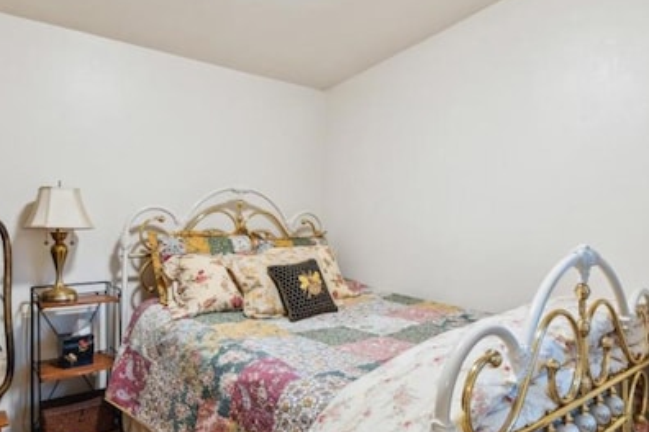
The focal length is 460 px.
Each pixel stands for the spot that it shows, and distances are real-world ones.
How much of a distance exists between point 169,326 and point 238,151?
5.22 ft

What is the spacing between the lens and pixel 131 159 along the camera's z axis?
2.96 m

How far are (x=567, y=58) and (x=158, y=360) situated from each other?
258 centimetres

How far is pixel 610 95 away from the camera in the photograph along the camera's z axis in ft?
7.32

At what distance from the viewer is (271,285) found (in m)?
2.59

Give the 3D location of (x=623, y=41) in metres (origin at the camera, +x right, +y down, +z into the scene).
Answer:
(1.40, -0.82, 2.19)

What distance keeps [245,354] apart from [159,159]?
176 centimetres

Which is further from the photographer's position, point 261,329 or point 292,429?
point 261,329

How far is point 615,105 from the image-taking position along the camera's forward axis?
221cm

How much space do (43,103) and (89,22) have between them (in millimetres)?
552

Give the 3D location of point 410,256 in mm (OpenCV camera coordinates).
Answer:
(586, 280, 3159)

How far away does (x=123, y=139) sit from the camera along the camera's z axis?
9.61 ft

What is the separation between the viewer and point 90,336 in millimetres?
2588

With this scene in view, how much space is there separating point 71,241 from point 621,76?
10.1 feet

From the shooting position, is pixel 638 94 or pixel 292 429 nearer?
pixel 292 429

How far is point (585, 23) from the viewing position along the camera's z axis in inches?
91.5

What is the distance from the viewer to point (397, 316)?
2524mm

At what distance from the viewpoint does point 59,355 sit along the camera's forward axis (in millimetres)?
2624

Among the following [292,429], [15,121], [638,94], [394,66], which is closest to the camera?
[292,429]

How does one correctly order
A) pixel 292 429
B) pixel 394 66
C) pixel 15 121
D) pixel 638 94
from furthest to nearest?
pixel 394 66 > pixel 15 121 > pixel 638 94 > pixel 292 429

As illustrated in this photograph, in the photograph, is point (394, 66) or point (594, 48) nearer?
point (594, 48)

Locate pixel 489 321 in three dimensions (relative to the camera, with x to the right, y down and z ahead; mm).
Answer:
(402, 261, 1128)

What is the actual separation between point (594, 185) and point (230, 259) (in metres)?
2.00
